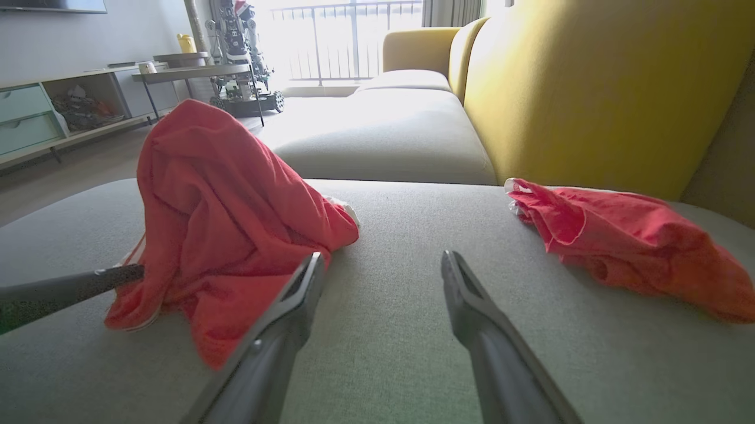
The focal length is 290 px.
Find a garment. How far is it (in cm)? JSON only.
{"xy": [224, 224], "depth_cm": 20.6}
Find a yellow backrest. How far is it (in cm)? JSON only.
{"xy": [590, 88], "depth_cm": 46.4}
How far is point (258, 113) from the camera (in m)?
2.79
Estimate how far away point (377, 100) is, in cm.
116.8
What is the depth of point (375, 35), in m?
3.49
